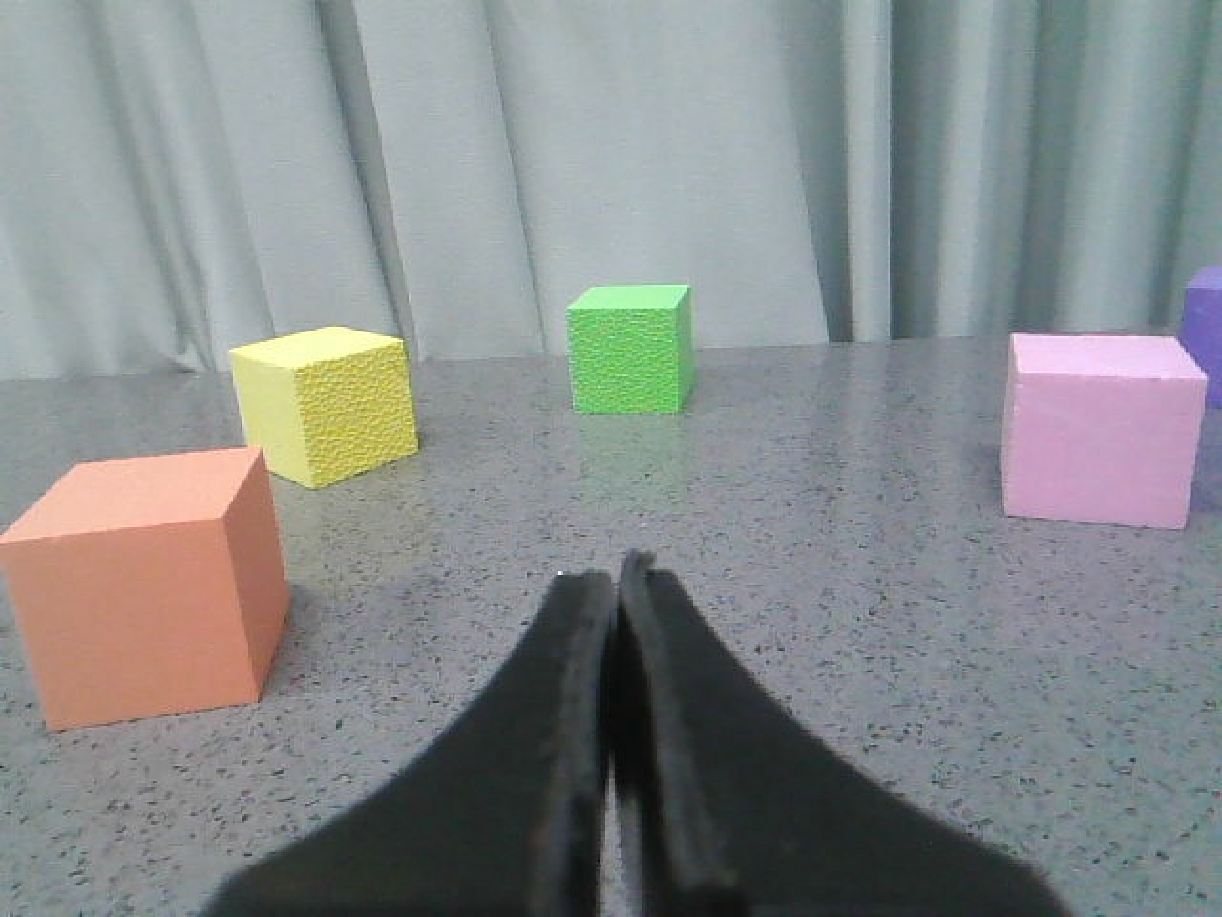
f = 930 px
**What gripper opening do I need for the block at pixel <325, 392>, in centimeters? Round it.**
around 8 cm

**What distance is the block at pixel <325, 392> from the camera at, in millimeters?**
around 438 mm

